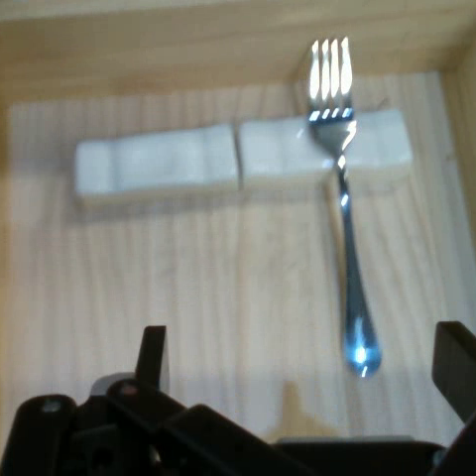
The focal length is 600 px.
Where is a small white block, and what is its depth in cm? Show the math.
Position in the image: (160, 164)
Opposite edges: (75, 172), (235, 156)
Size in the image = √((235 - 75)² + (172 - 156)²) = 161 px
Physical size ≈ 10.4 cm
Distance = focal length · physical size / size in the image = 600 · 10.4 / 161 = 38.8 cm
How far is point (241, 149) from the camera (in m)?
0.384
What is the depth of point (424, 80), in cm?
40.9
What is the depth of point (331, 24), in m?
0.357
